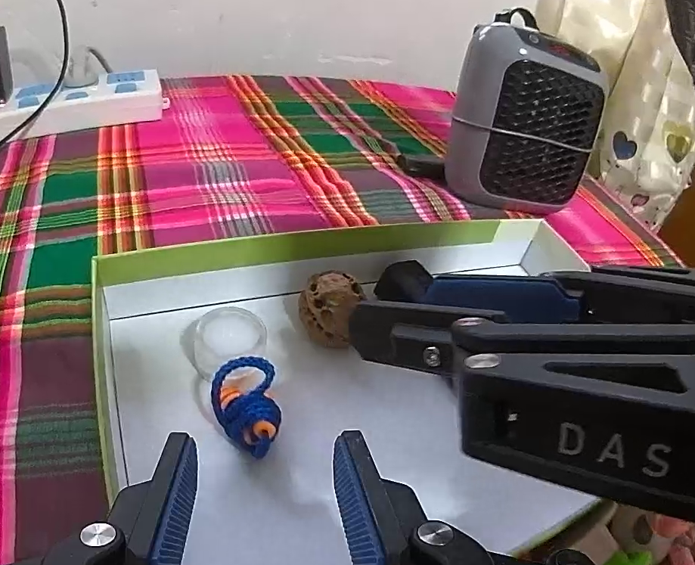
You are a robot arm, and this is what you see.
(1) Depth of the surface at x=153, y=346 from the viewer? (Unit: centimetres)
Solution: The depth is 17.5 centimetres.
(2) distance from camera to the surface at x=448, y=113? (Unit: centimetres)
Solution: 49.1 centimetres.
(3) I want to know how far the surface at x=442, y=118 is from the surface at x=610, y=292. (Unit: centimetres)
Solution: Around 38.0 centimetres, point to point.
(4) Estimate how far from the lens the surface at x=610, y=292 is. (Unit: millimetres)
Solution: Approximately 134 millimetres.
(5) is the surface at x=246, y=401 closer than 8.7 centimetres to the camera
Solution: No.
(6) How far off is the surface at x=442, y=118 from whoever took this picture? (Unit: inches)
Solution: The depth is 18.5 inches.
